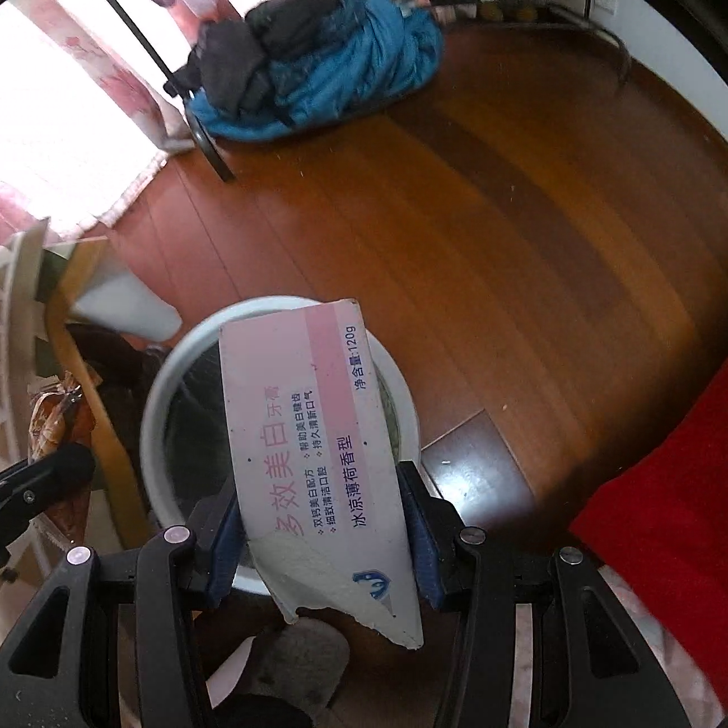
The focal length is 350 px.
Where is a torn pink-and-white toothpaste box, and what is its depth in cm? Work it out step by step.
Pixel: (315, 476)
Endpoints: (238, 499), (394, 471)
Size in pixels = √((394 - 238)² + (499 - 471)²) = 158 px
Real size ≈ 4.7 cm
Depth = focal length × real size / size in pixels = 350 × 4.7 / 158 = 10.4 cm
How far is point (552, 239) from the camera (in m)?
0.461
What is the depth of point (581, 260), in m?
0.441
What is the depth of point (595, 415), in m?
0.401
